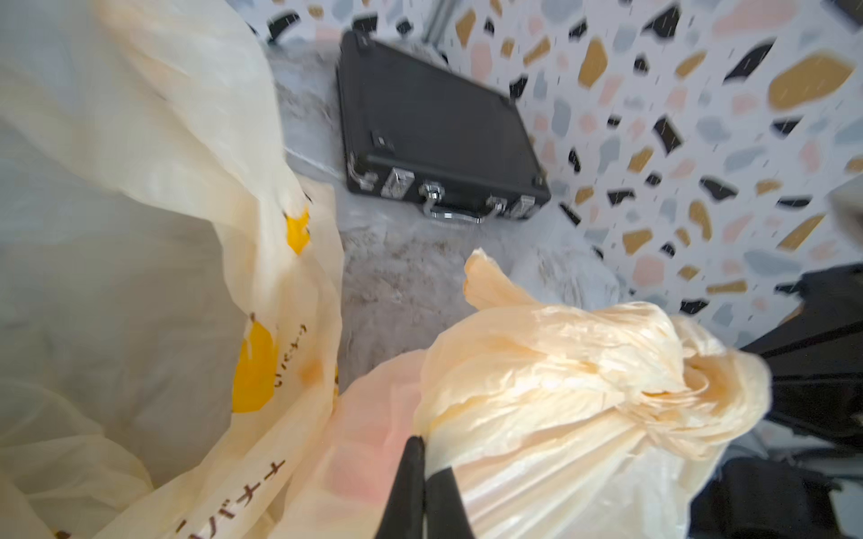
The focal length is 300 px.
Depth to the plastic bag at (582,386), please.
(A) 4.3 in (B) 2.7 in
(A)

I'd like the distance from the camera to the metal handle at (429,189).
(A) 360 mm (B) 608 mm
(A)

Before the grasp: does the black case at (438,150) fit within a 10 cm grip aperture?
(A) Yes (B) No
(B)

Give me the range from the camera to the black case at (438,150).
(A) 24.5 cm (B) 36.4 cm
(B)

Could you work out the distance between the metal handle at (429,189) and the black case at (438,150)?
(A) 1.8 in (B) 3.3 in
(A)

